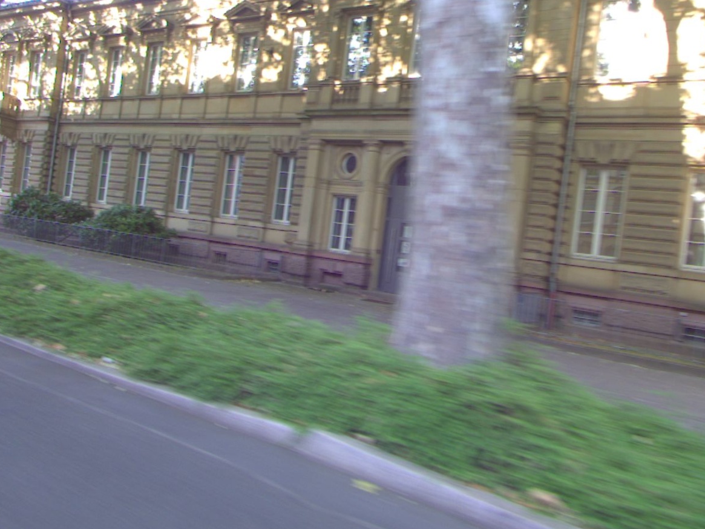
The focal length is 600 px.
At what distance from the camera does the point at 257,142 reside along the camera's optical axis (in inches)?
816

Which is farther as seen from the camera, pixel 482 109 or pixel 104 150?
pixel 104 150

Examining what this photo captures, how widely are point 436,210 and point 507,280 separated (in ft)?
2.58

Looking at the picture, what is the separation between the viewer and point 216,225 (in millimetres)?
21840

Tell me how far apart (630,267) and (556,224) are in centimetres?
201

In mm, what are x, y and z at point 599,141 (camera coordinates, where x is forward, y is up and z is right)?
(14414, 2900, 6086)

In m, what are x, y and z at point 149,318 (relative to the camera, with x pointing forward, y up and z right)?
(6.86, -0.58, -2.30)

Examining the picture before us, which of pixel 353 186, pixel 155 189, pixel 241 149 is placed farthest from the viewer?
pixel 155 189

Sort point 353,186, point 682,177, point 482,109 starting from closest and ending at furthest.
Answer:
1. point 482,109
2. point 682,177
3. point 353,186

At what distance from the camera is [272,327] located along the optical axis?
6192mm

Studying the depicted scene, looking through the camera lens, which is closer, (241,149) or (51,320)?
(51,320)

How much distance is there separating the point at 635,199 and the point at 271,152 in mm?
11651

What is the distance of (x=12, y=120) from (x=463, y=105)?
29279mm

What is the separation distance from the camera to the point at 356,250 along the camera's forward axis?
56.4 feet

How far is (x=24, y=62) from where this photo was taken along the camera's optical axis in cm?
2834

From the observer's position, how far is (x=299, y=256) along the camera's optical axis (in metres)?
18.3

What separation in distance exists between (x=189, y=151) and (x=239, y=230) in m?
4.34

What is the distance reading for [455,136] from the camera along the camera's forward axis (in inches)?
186

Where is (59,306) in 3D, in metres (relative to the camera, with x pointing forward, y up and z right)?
(7.05, -0.47, -3.39)

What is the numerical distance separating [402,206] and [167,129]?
1114cm

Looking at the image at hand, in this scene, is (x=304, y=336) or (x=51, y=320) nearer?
(x=304, y=336)

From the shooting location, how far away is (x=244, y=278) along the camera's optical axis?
1748 cm

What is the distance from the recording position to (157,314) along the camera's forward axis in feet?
22.7
